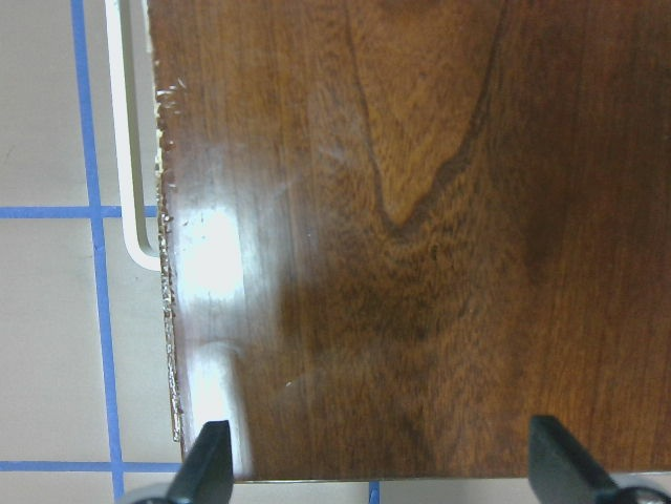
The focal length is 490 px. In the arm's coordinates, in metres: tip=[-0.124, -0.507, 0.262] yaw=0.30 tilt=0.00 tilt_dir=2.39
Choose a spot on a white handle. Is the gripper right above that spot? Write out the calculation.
White handle: at (131, 158)
Where the gripper would land: (367, 368)
Offset right in the image ≈ -0.123 m
Offset up in the image ≈ 0.100 m
Image right, in the arm's axes = (cos(yaw), sin(yaw)) = (cos(0.30), sin(0.30)) = (0.955, 0.296)
Image up, in the arm's axes = (-sin(yaw), cos(yaw)) = (-0.296, 0.955)
Move = offset right * image right + offset up * image up = -0.123 * (0.955, 0.296) + 0.100 * (-0.296, 0.955) = (-0.147, 0.059) m
Goal = tip + move = (-0.124, -0.507) + (-0.147, 0.059) = (-0.271, -0.448) m
Distance to move = sqrt((-0.147)^2 + 0.059^2) = 0.158 m
Lined up (within 0.02 m)? 0.158 >= 0.02, so no
